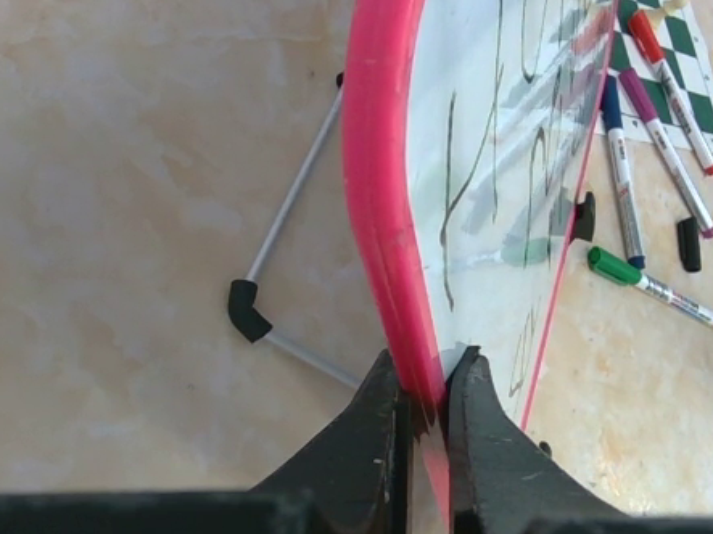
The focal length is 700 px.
Query: I want to know the distance between the gripper fingertips and the green cap @ (612,267). In centimetres, please. Digits only.
Result: 30.9
Query: Tell me the sideways offset of the pen @ (634,90) relative to the end effector. In centimetres, please.
Result: 15.4 to the right
Query: How far is the pen @ (634,90) beyond where the jaws currently end, along the gripper axis? In centimetres, please. Digits only.
Result: 36.0
